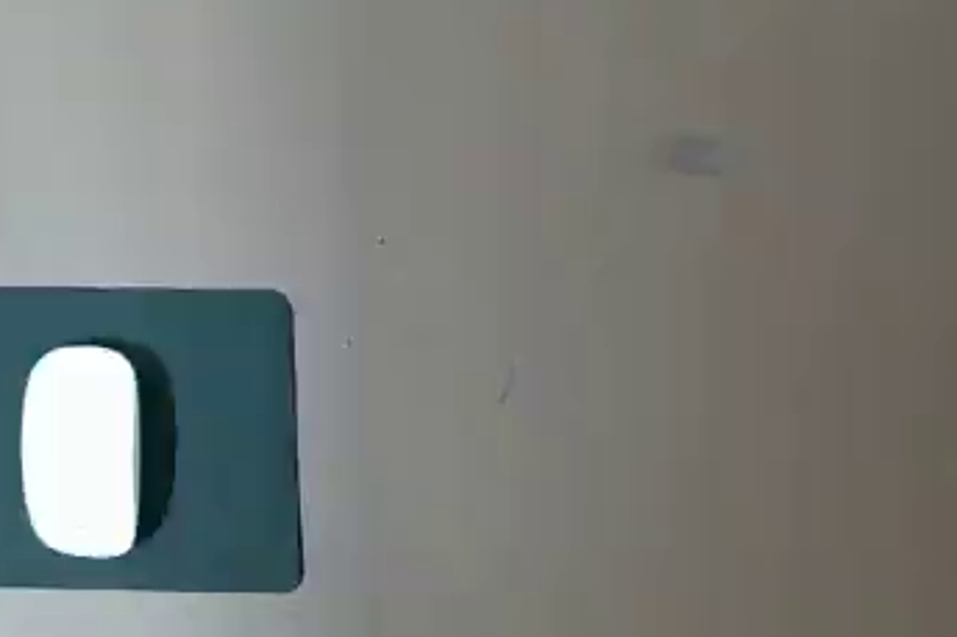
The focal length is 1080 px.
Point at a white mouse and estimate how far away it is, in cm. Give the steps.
Pixel: (79, 424)
Edge pixels: (80, 346), (80, 554)
Apparent span = 554 − 346 = 208 px
True span ≈ 11.0 cm
Distance = focal length × true span / apparent span = 1080 × 11.0 / 208 = 57.1 cm
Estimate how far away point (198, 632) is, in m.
0.586
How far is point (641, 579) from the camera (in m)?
0.578
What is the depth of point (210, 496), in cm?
57.5
